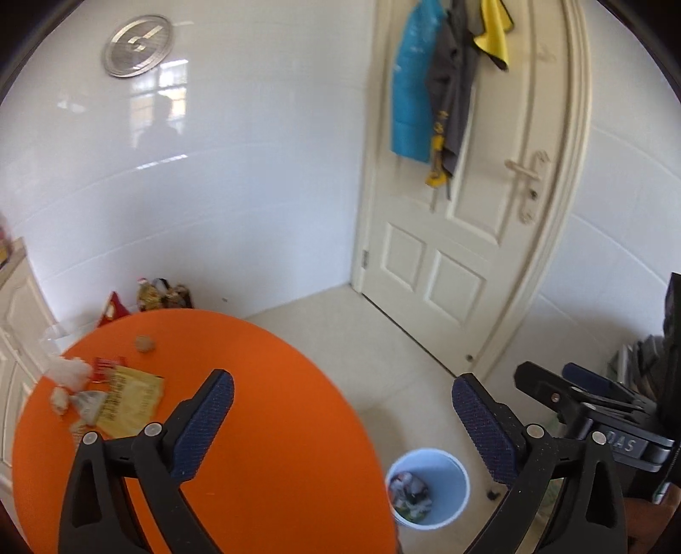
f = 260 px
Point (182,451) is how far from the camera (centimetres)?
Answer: 6.2
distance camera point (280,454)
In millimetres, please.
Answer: 247
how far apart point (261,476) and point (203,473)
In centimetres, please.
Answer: 7.2
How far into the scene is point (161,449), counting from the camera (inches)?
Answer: 2.2
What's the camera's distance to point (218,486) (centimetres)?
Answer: 20.4
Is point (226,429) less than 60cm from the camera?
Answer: yes
